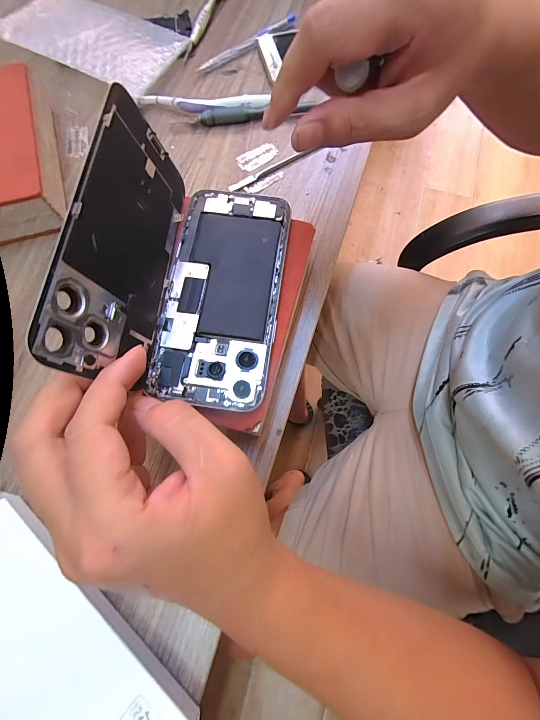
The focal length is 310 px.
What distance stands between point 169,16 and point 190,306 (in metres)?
0.41

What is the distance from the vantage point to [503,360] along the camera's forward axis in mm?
272

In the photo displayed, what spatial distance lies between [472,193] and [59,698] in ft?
5.18

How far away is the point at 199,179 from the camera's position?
11.82 inches

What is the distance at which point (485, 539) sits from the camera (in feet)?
1.05

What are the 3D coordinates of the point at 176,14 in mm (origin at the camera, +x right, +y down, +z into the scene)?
(-110, -407, 365)

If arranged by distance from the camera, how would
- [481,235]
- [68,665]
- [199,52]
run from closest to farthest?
[68,665] < [199,52] < [481,235]

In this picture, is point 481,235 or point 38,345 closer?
point 38,345

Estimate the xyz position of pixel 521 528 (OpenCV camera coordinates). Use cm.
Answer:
(23.7, 15.9, 29.2)

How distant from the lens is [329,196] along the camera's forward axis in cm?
29.1

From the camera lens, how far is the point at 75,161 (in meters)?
0.30

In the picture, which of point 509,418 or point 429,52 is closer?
point 429,52

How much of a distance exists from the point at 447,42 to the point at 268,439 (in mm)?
240

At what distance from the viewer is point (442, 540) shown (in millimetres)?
330

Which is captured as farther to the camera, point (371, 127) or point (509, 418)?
point (509, 418)

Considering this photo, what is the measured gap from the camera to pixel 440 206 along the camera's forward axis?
121.1 centimetres

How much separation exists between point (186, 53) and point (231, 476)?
447mm

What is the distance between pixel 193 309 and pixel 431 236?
16.19 inches

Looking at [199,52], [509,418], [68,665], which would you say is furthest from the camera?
[199,52]

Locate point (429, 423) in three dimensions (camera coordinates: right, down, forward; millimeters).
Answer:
(175, 70, 340)

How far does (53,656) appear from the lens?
0.18 metres

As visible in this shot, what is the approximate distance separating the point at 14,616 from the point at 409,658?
0.771ft

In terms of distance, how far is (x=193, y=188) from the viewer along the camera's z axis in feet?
0.98
